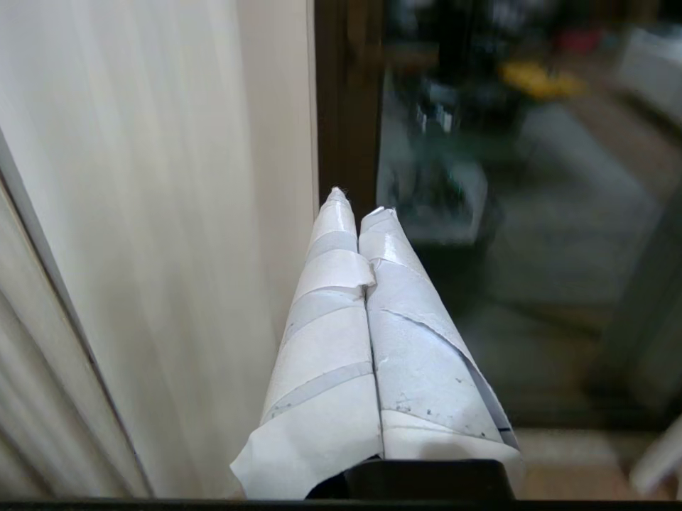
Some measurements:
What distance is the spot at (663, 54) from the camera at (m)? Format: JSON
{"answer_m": 0.728}

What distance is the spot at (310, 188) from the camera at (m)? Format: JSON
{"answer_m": 0.743}

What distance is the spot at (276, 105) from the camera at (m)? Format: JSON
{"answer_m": 0.658}

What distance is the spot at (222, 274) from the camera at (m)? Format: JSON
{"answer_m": 0.716}

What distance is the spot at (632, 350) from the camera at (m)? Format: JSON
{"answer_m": 1.156}

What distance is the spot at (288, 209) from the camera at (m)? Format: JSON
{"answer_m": 0.767}

